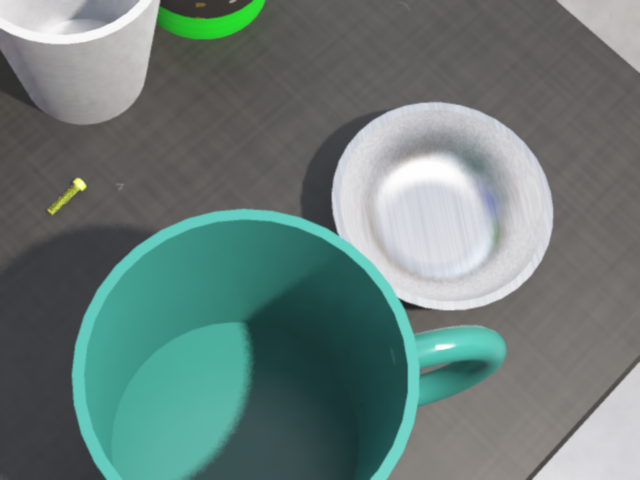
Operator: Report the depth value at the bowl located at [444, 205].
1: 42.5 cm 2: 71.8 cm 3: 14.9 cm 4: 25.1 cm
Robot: 1
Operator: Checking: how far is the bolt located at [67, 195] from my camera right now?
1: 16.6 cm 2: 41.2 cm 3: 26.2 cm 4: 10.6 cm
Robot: 2
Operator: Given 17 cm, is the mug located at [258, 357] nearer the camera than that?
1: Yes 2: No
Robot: 2
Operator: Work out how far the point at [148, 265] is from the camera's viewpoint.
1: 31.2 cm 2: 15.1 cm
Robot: 1
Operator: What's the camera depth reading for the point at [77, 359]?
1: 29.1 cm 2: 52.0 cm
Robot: 1
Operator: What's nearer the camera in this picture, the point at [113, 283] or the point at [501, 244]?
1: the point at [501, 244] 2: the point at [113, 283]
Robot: 2
